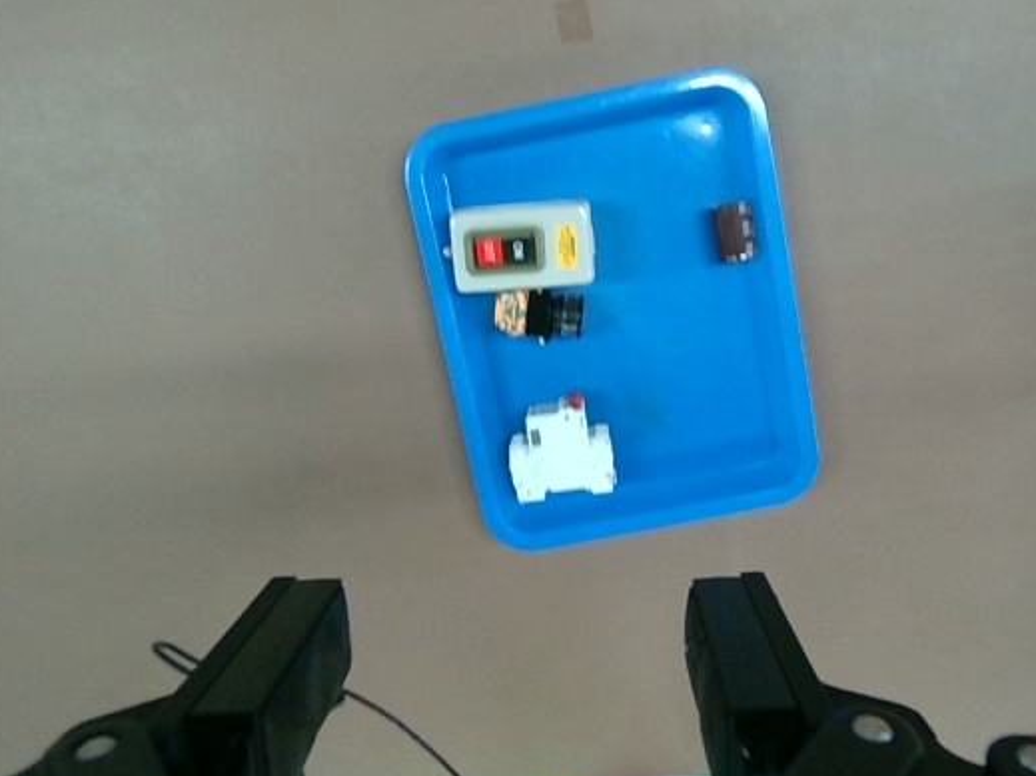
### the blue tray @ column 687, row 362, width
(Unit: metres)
0.264 m.

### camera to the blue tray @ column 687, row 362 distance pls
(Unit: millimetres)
612 mm.

